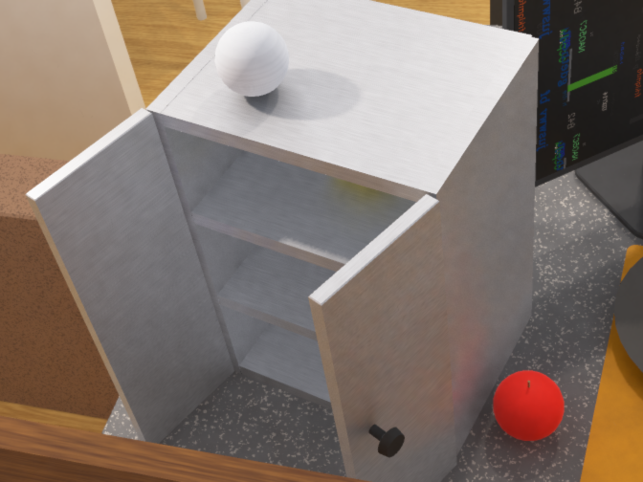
What depth would a depth sensor at the camera report for the ball at pixel [252, 58]? [centimetres] Roughly is fine. Leave out the unit.
Answer: 92
Point [388, 188] vs point [614, 182], which is nearer the lens?
Answer: point [388, 188]
Point [253, 201] and the ball at pixel [252, 58]: distance? [centimetres] Roughly is fine. Leave out the unit.
Answer: 19
Is point [101, 416] out past 300 cm from the camera?
Answer: No.
How far into the scene is point [170, 95], counting from the camera? [centimetres] Roughly is fine. Leave out the unit.
Answer: 98
Report the depth value at point [253, 201]. [centimetres] Roughly is fine. Leave out the unit.
Answer: 106
Depth-wise, point [543, 293] or point [343, 0]: which comes first?
Answer: point [343, 0]
